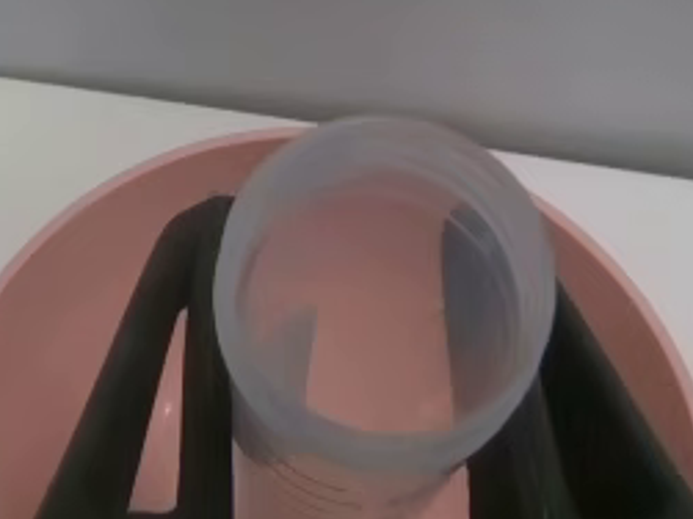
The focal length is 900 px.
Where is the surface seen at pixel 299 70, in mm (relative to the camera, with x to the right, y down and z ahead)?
(-15, -59, 281)

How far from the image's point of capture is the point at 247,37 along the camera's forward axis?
270 mm

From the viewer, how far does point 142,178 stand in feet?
0.642

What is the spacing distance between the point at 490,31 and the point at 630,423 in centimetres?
18.9

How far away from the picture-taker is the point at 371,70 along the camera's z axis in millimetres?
278

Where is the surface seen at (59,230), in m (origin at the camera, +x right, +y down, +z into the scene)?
(-0.061, -0.006, 0.186)

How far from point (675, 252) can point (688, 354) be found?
0.034m

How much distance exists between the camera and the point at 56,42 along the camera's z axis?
11.12 inches

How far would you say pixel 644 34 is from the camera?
0.254 meters

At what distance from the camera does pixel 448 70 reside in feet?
0.900

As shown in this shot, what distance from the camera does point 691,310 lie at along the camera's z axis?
0.896 feet

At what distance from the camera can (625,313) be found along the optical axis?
0.190m

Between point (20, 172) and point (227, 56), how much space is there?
76 mm

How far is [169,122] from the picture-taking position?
29.4 cm

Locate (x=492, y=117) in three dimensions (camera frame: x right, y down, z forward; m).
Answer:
(0.045, -0.045, 0.290)

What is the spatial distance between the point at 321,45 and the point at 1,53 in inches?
4.27
